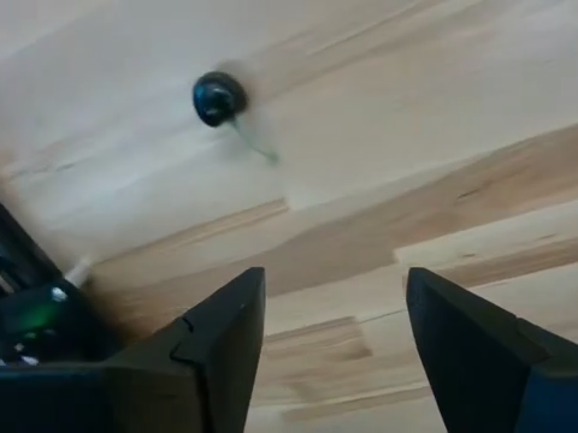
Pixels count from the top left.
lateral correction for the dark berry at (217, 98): left
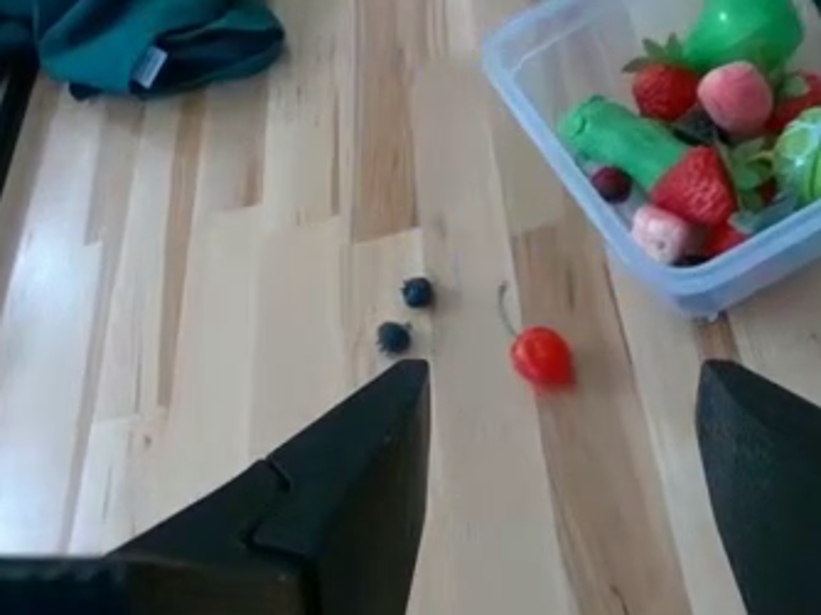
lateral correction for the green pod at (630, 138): right
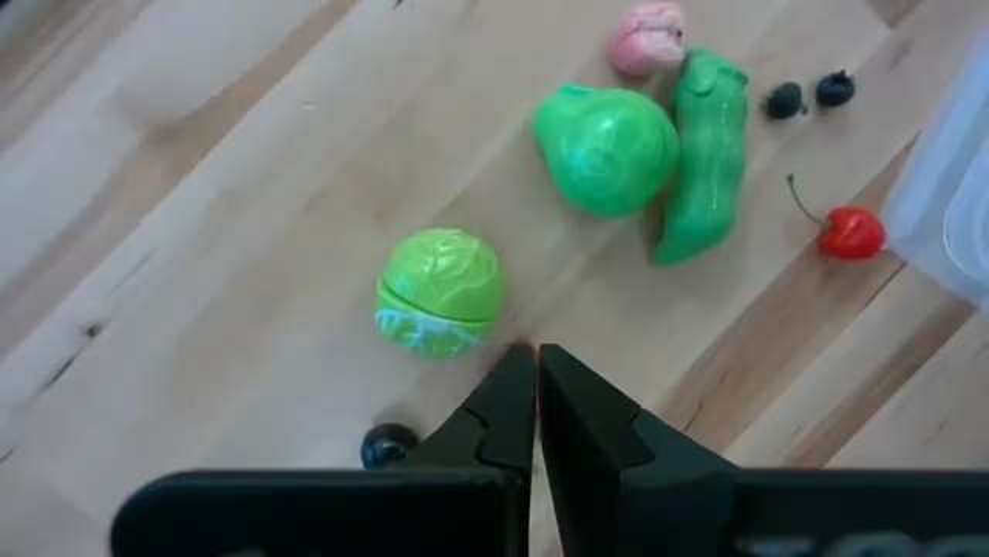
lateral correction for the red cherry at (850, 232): right
